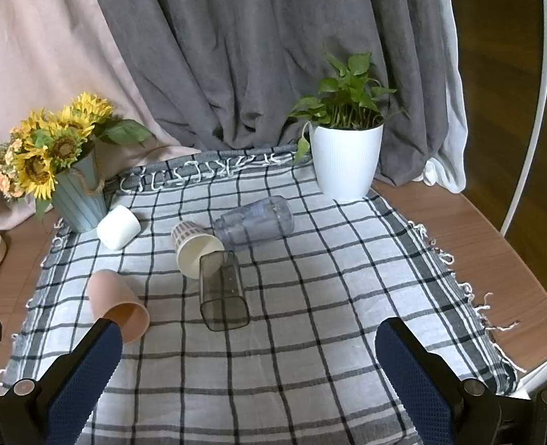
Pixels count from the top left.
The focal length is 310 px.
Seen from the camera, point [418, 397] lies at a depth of 7.6 centimeters.
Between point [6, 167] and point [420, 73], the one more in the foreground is point [6, 167].
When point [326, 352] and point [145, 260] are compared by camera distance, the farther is point [145, 260].
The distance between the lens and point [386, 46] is 50.8 centimeters.
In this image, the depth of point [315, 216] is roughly 57.5 centimeters.
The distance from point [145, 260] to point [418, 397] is 51.4 centimeters.
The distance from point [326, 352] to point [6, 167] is 59.2 centimeters.
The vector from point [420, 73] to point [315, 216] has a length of 34.5 centimeters.
